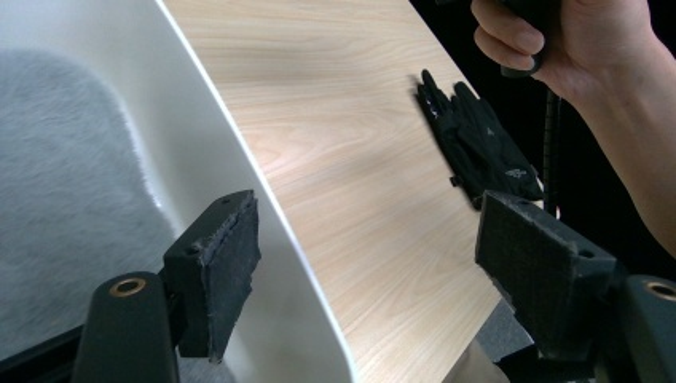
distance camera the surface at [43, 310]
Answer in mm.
approximately 127 millimeters

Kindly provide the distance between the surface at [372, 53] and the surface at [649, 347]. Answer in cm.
approximately 47.5 centimeters

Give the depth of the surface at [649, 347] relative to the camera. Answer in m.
approximately 0.051 meters

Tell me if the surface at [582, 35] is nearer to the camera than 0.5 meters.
yes

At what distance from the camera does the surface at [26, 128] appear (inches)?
approximately 6.0 inches

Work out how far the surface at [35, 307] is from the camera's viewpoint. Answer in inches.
approximately 5.0 inches

